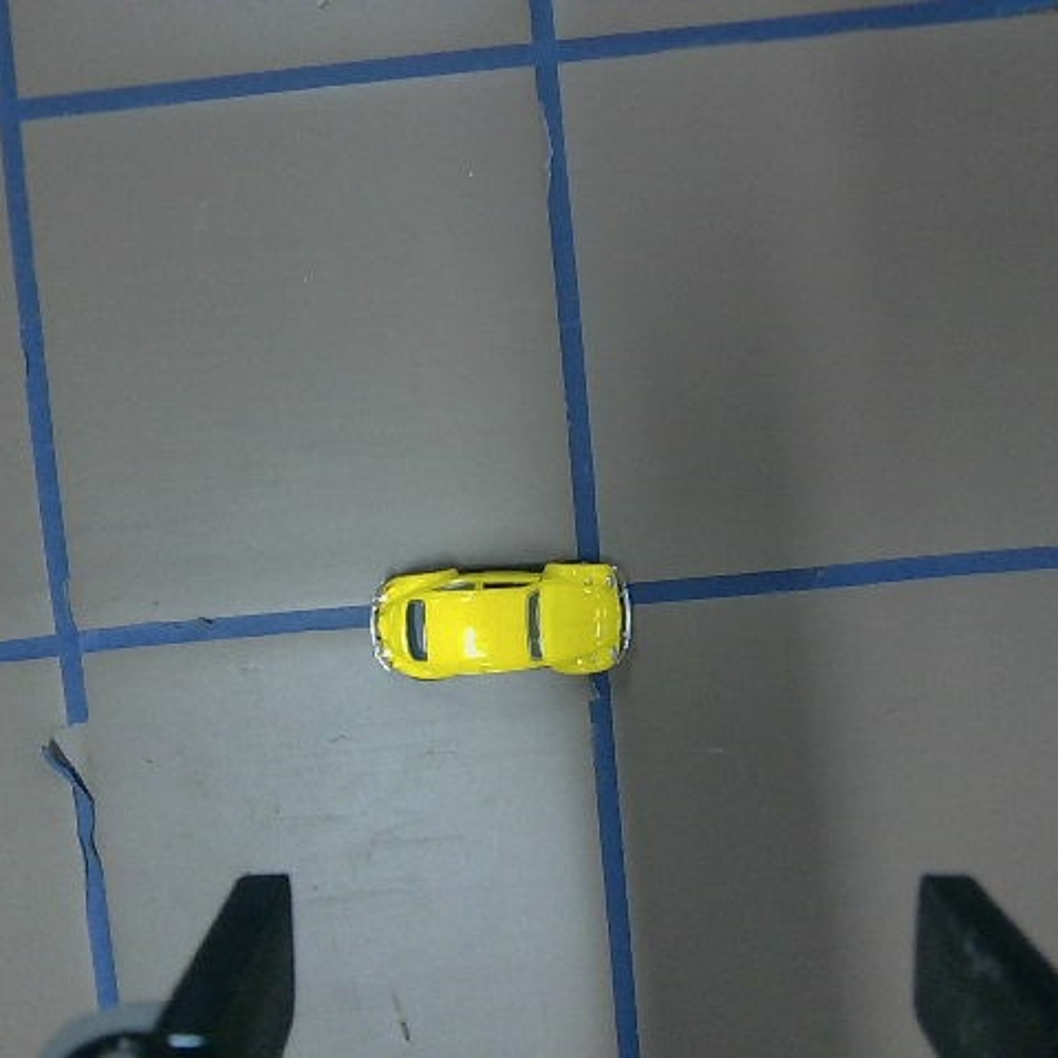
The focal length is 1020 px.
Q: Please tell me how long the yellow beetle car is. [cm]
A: 11.1 cm.
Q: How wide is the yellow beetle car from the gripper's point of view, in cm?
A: 4.2 cm.
